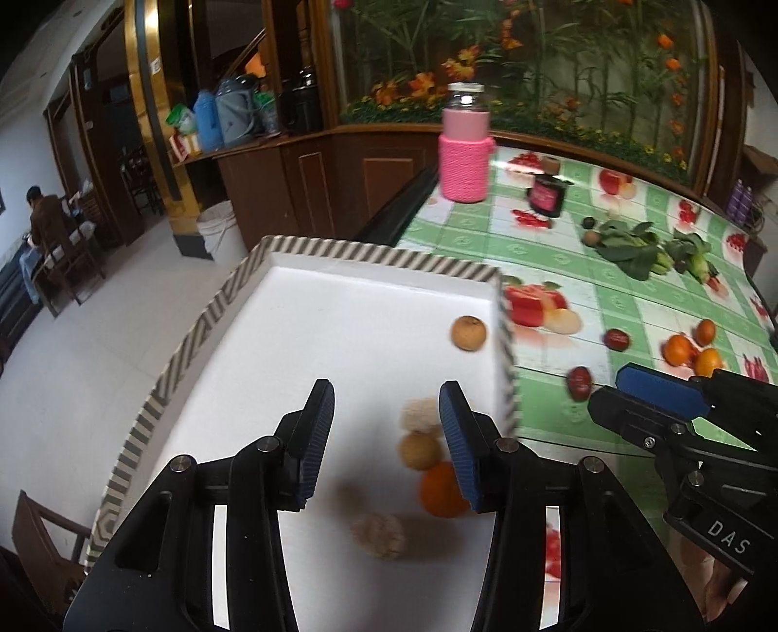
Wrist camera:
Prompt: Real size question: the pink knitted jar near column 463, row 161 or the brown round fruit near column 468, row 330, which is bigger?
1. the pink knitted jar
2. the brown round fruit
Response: 1

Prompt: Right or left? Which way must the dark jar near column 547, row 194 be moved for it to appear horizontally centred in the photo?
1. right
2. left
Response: 2

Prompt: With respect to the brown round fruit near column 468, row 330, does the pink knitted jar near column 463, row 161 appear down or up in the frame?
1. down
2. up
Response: 2

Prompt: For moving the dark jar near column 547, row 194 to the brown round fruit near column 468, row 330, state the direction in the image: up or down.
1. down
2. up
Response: 1

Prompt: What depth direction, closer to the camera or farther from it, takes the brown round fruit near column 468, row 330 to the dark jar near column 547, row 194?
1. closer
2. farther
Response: 2

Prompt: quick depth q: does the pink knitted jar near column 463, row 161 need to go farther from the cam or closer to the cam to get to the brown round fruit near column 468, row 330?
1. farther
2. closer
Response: 2

